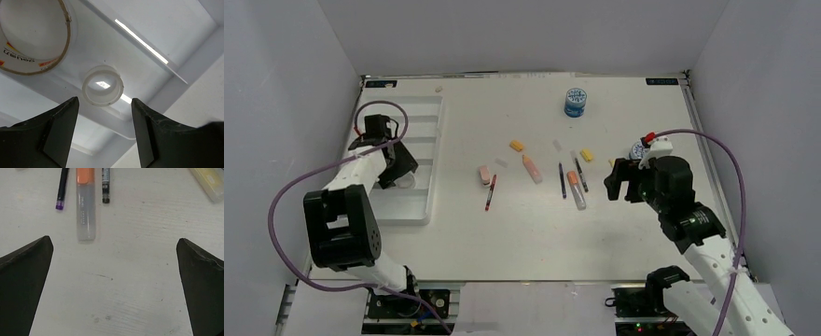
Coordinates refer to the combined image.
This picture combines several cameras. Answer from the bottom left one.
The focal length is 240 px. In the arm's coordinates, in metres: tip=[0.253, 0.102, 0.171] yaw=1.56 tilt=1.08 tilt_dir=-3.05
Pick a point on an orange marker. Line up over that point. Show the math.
Orange marker: at (86, 196)
Going straight down, the gripper lands at: (142, 253)
Offset right in the picture ≈ -0.072 m
Offset up in the picture ≈ 0.073 m
Picture right, in the arm's axes = (cos(yaw), sin(yaw)) = (cos(1.56), sin(1.56)) = (0.011, 1.000)
Picture up, in the arm's axes = (-sin(yaw), cos(yaw)) = (-1.000, 0.011)
Move = offset right · picture right + offset up · picture up = -0.072 · (0.011, 1.000) + 0.073 · (-1.000, 0.011) = (-0.074, -0.071) m
Goal = tip + move = (0.253, 0.102) + (-0.074, -0.071) = (0.179, 0.031) m
Length of the move = √((-0.074)² + (-0.071)²) = 0.103 m
Lined up to begin with (within 0.02 m)? 0.103 ≥ 0.02, so no
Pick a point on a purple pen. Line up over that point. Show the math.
Purple pen: at (64, 169)
Going straight down, the gripper lands at: (142, 253)
Offset right in the picture ≈ -0.106 m
Offset up in the picture ≈ 0.114 m
Picture right, in the arm's axes = (cos(yaw), sin(yaw)) = (cos(1.56), sin(1.56)) = (0.011, 1.000)
Picture up, in the arm's axes = (-sin(yaw), cos(yaw)) = (-1.000, 0.011)
Move = offset right · picture right + offset up · picture up = -0.106 · (0.011, 1.000) + 0.114 · (-1.000, 0.011) = (-0.115, -0.105) m
Goal = tip + move = (0.253, 0.102) + (-0.115, -0.105) = (0.138, -0.003) m
Length of the move = √((-0.115)² + (-0.105)²) = 0.156 m
Lined up to begin with (within 0.02 m)? 0.156 ≥ 0.02, so no
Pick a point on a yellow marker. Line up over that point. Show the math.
Yellow marker: at (201, 169)
Going straight down, the gripper lands at: (142, 253)
Offset right in the picture ≈ 0.076 m
Offset up in the picture ≈ 0.101 m
Picture right, in the arm's axes = (cos(yaw), sin(yaw)) = (cos(1.56), sin(1.56)) = (0.011, 1.000)
Picture up, in the arm's axes = (-sin(yaw), cos(yaw)) = (-1.000, 0.011)
Move = offset right · picture right + offset up · picture up = 0.076 · (0.011, 1.000) + 0.101 · (-1.000, 0.011) = (-0.100, 0.077) m
Goal = tip + move = (0.253, 0.102) + (-0.100, 0.077) = (0.153, 0.179) m
Length of the move = √((-0.100)² + 0.077²) = 0.126 m
Lined up to begin with (within 0.02 m)? 0.126 ≥ 0.02, so no
